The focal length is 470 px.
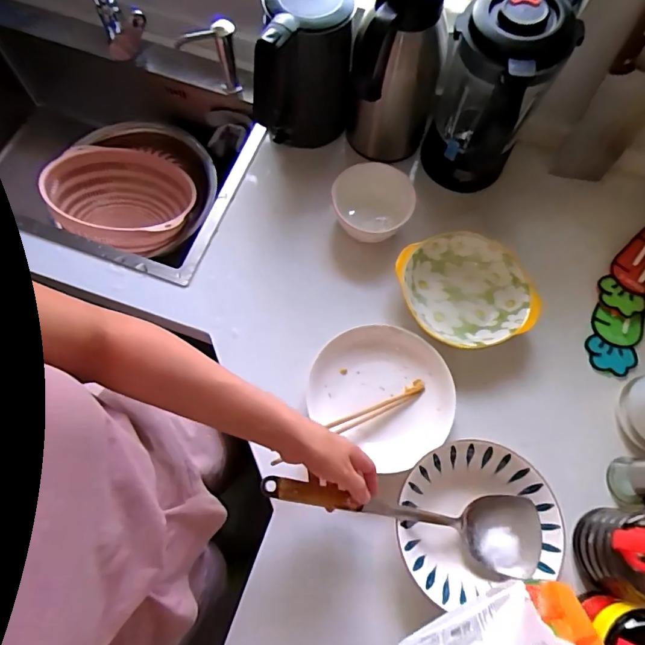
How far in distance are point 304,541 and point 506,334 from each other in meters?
0.398

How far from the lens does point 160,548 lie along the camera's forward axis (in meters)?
0.404

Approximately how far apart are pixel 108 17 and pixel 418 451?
0.917 meters

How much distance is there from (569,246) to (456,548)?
55.7cm

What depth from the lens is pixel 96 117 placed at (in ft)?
3.573

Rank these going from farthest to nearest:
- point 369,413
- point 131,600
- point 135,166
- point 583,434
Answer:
point 135,166, point 583,434, point 369,413, point 131,600

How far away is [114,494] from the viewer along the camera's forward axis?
36.7cm

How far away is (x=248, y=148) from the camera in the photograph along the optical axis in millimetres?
822

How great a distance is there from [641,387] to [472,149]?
420 millimetres

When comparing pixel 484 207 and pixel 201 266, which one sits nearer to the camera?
pixel 201 266

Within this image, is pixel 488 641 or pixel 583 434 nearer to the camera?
pixel 488 641

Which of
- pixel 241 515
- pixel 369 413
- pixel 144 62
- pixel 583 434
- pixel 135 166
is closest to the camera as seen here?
pixel 369 413

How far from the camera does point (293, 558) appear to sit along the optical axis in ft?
2.015

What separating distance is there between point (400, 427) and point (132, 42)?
35.19 inches

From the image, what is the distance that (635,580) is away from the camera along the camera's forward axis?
0.518m

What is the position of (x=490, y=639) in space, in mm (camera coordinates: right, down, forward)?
(160, 302, 448)

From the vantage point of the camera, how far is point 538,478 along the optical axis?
600 millimetres

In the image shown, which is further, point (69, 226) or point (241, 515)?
point (241, 515)

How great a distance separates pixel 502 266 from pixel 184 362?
0.521 m

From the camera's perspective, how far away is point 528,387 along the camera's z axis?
29.92 inches

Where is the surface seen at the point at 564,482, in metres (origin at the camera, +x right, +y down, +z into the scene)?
(0.364, 0.241, 0.709)

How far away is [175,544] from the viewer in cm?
48.1

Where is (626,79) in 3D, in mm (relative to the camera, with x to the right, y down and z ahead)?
(438, -351, 678)
